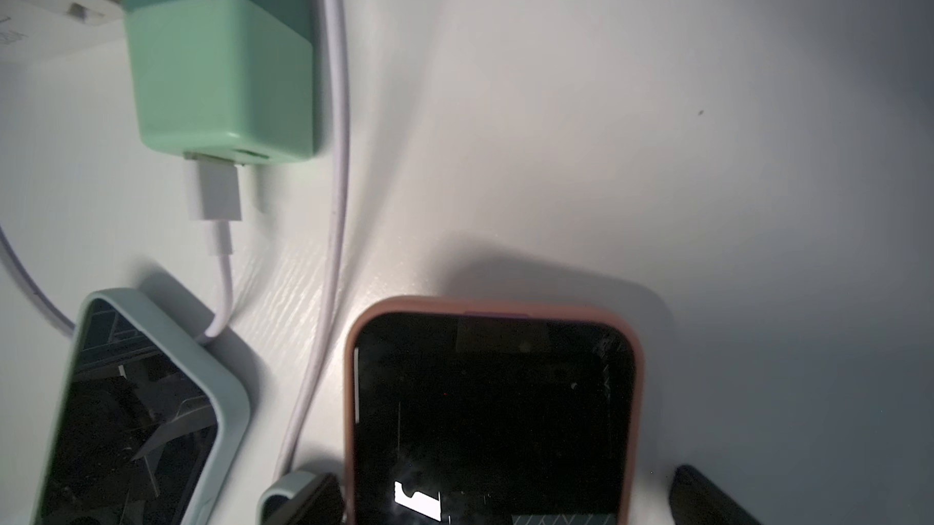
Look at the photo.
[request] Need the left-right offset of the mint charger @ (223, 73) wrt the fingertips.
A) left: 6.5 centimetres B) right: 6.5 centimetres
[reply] A
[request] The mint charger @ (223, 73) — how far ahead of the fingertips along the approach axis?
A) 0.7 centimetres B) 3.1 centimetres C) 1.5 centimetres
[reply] B
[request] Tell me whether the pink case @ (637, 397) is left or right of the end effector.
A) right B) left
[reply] A
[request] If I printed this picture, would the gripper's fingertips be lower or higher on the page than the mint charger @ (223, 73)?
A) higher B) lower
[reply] B
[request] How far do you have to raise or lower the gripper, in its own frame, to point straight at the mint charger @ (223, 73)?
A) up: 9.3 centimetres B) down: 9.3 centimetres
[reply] A
